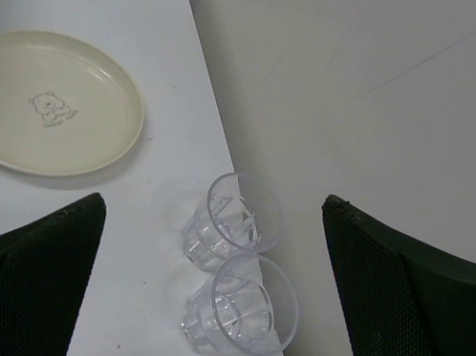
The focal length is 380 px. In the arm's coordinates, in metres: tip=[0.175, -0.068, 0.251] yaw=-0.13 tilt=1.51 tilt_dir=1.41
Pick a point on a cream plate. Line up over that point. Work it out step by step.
Cream plate: at (42, 104)
Going straight down, the gripper lands at: (99, 324)
Gap right in the picture ≈ -0.108 m
Gap up in the picture ≈ 0.219 m
Picture right, in the arm's axes = (cos(yaw), sin(yaw)) = (cos(-0.13), sin(-0.13)) = (0.992, -0.130)
Picture up, in the arm's axes = (-sin(yaw), cos(yaw)) = (0.130, 0.992)
Move = gap right × picture right + gap up × picture up = -0.108 × (0.992, -0.130) + 0.219 × (0.130, 0.992) = (-0.079, 0.231) m
New position = tip + move = (0.175, -0.068) + (-0.079, 0.231) = (0.096, 0.163) m
Length of the move = √((-0.079)² + 0.231²) = 0.244 m
Lined up before the move (within 0.02 m)? 0.244 ≥ 0.02, so no
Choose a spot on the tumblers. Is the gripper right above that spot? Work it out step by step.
Tumblers: at (233, 219)
Going straight down, the gripper lands at: (99, 324)
Gap right in the picture ≈ 0.132 m
Gap up in the picture ≈ 0.132 m
Picture right, in the arm's axes = (cos(yaw), sin(yaw)) = (cos(-0.13), sin(-0.13)) = (0.992, -0.130)
Picture up, in the arm's axes = (-sin(yaw), cos(yaw)) = (0.130, 0.992)
Move = gap right × picture right + gap up × picture up = 0.132 × (0.992, -0.130) + 0.132 × (0.130, 0.992) = (0.148, 0.114) m
New position = tip + move = (0.175, -0.068) + (0.148, 0.114) = (0.323, 0.046) m
Length of the move = √(0.148² + 0.114²) = 0.187 m
Lined up (within 0.02 m)? 0.187 ≥ 0.02, so no
